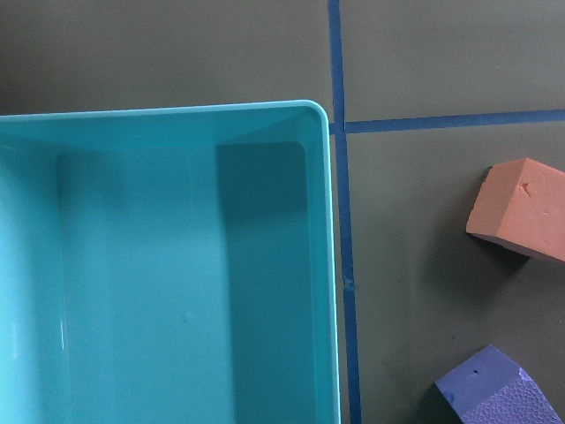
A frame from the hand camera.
Question: Now find how far point 551,304 is from point 149,298. Measure in inches. Just the number.
Answer: 13.9

Question: the depth at point 169,123, in inches? Just the number.
Answer: 11.2

Question: How far away does point 448,152 sit from the point where this was shot, in inches? Just the number.
Answer: 14.0

Question: Tell me how far into the scene point 460,65 sits, measured from the camera. Measure in inches. Just the number.
Answer: 13.9

Question: How far is point 376,270 from me, looking through this camera, in inches? Just the number.
Answer: 14.2

